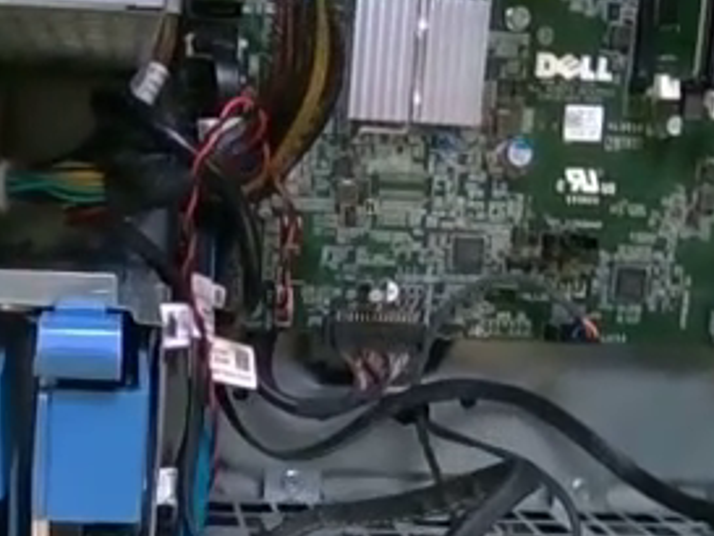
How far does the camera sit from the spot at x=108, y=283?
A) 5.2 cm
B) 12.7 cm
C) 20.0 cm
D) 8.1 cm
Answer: C) 20.0 cm
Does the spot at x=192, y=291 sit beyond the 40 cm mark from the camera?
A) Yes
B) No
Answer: B) No
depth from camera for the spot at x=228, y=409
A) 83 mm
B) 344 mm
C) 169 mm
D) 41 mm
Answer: B) 344 mm
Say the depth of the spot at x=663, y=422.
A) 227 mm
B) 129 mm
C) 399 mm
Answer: C) 399 mm
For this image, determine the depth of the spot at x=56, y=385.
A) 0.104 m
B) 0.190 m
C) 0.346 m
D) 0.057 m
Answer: B) 0.190 m
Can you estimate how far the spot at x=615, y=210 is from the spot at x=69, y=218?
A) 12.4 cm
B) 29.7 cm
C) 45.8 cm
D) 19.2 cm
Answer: D) 19.2 cm
